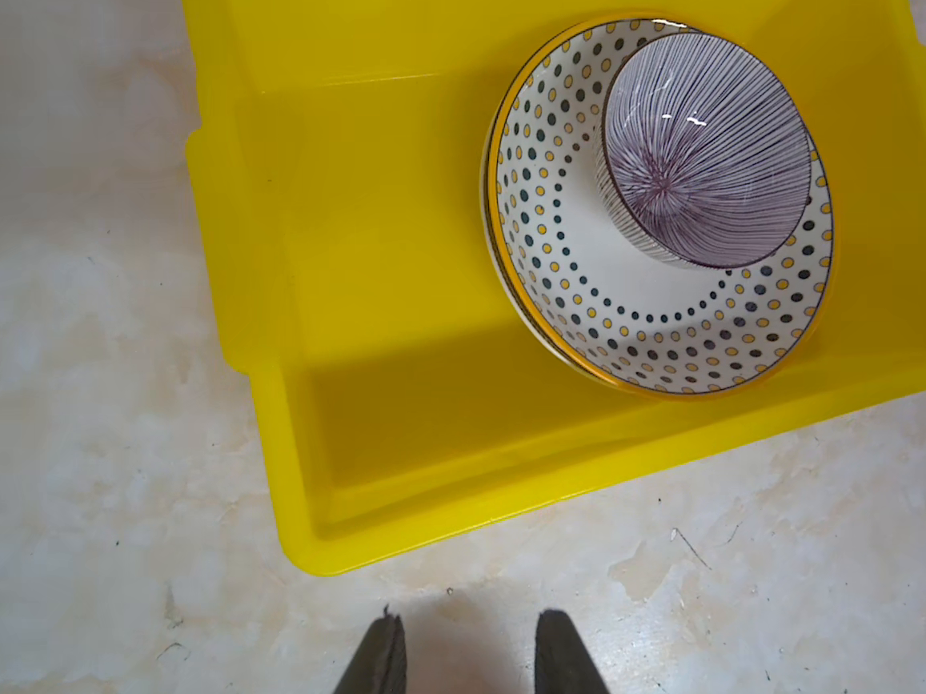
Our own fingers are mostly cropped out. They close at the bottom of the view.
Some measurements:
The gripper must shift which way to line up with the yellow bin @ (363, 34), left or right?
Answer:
left
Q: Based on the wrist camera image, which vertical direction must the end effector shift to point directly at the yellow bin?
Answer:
up
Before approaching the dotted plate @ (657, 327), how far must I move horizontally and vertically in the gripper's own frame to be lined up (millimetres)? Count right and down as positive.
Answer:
[114, 42]
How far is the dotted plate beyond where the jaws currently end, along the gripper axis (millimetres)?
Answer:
218
